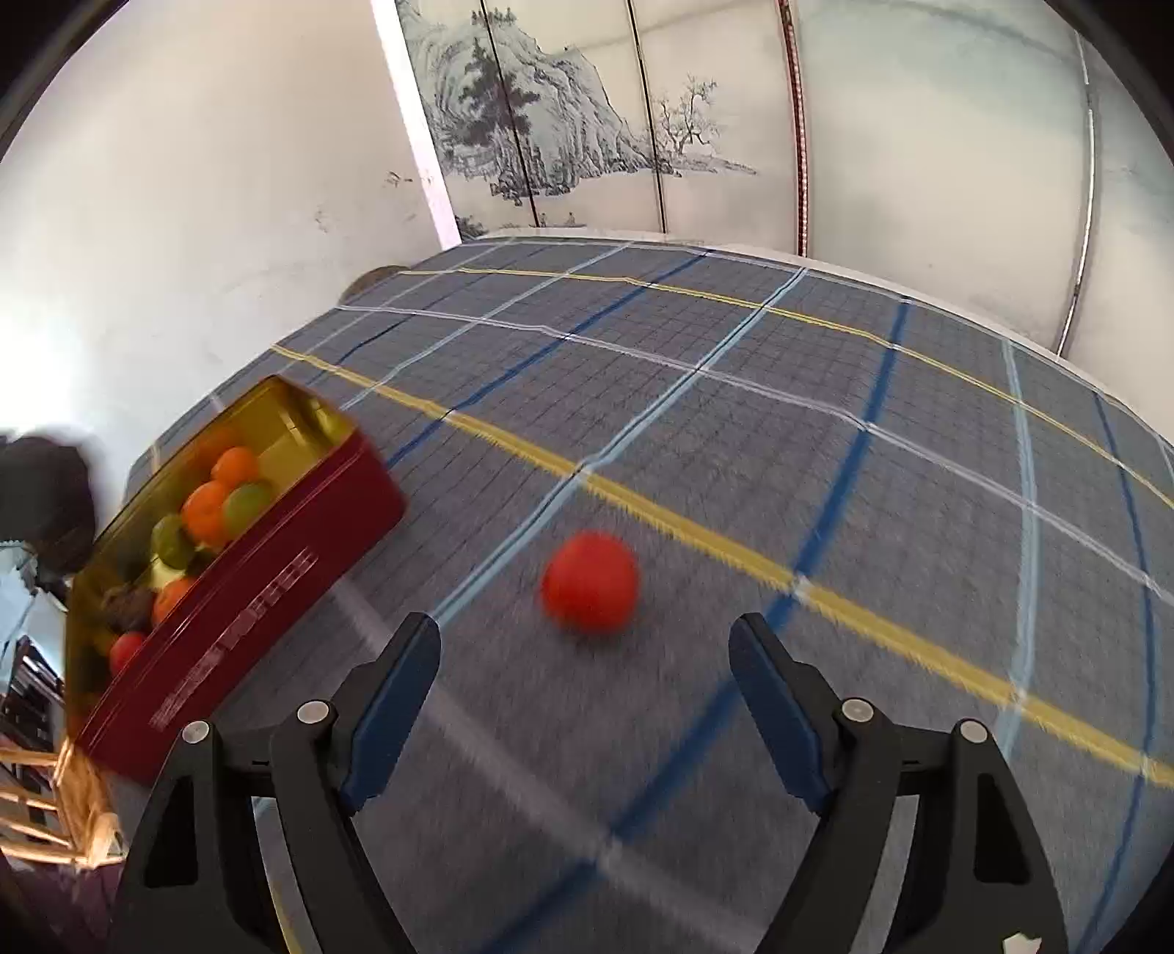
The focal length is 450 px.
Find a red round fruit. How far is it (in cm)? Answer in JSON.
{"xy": [591, 584], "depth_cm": 13.7}
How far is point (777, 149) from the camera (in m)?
0.56
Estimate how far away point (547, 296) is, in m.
0.38
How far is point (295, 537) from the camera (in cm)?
16.3
